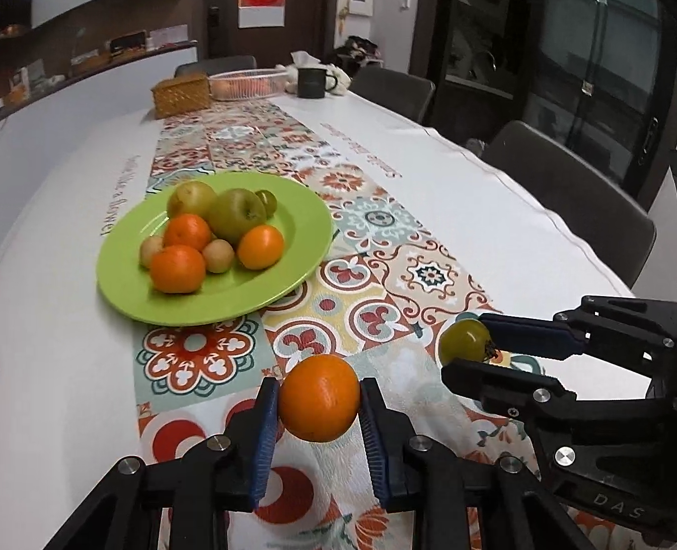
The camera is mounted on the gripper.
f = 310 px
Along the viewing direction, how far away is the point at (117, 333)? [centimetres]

It's about 18.6 centimetres away.

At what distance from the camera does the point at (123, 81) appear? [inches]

It's roughly 45.8 inches from the lens.

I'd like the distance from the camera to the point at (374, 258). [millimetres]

About 272 millimetres from the camera.

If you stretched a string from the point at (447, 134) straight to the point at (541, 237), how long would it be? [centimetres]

That's roughly 199.9 centimetres.

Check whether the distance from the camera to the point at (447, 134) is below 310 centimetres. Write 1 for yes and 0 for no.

1

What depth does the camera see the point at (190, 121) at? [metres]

Depth: 0.598 metres.

